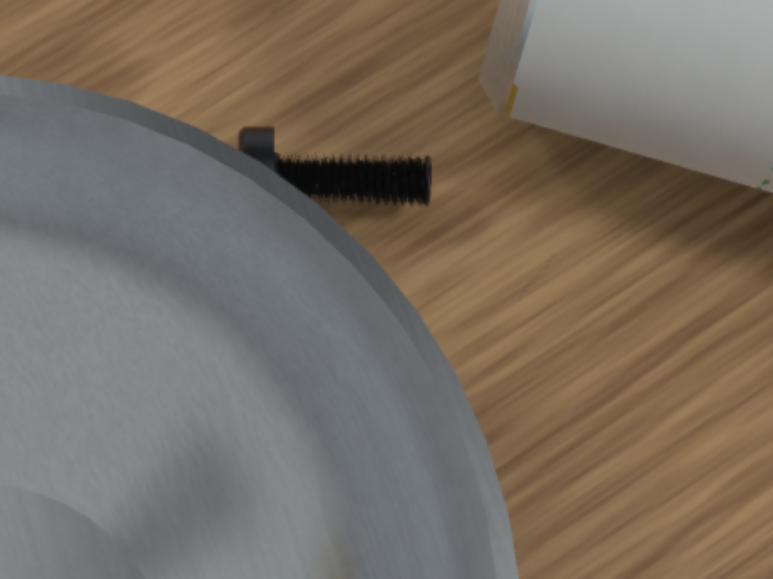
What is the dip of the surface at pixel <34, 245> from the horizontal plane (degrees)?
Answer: 43
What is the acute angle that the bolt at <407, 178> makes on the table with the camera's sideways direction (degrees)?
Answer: 0
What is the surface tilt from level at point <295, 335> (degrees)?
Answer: 55
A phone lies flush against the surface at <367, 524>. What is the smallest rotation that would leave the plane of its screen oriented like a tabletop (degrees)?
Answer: 43
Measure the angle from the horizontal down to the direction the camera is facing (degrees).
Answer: 70
